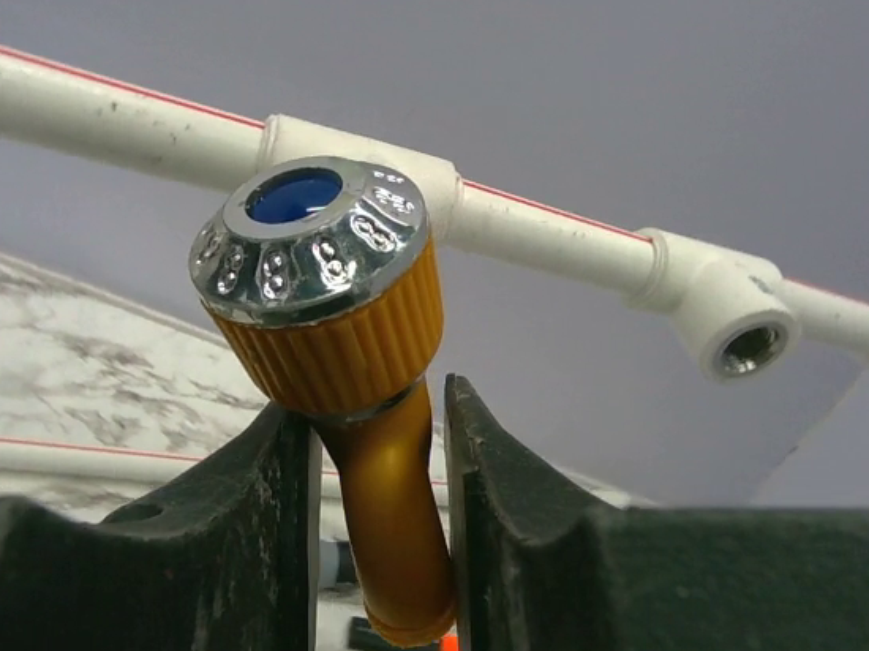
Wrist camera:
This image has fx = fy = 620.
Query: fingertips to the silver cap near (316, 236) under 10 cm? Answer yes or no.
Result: Yes
